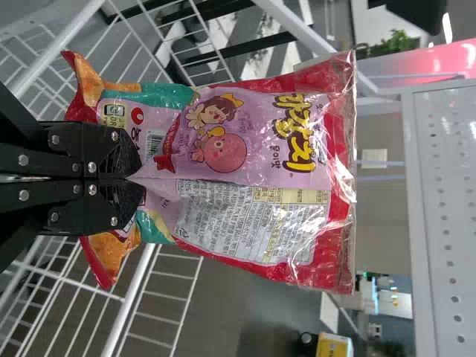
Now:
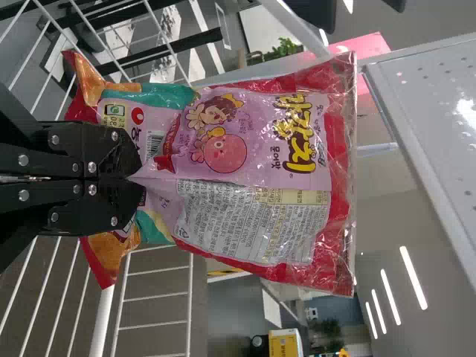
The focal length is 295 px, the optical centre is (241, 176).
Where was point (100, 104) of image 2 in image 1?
moved
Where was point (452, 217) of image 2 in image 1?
[421, 250]
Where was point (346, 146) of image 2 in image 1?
moved
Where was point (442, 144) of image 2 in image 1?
[441, 183]
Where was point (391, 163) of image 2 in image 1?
out of view
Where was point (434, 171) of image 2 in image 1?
[422, 206]
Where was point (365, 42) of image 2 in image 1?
out of view
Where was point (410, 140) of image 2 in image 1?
[412, 174]
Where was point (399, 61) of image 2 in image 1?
[433, 94]
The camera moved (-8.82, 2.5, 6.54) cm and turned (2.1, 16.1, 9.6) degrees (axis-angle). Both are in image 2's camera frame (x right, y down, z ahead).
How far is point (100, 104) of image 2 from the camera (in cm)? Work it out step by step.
In image 1: it moved, so can't triangulate
Depth ~ 18.5 cm
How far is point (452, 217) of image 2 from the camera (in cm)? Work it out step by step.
In image 1: (421, 250)
Lens distortion: small
With the camera's turn undone = (421, 250) rotated by (-2.1, -16.1, -9.6) degrees = (332, 231)
Disparity in x = 332 - 452 = -120 px
Pixels from centre = 332 - 241 = 91 px
Depth = (focal length * move right - pixels from centre * move ahead) / disparity = (295 * (-8.82) - 91 * 6.54) / (-120) = (-2601.9 - 595.14) / (-120) = -3197.04 / (-120) = 26.6 cm
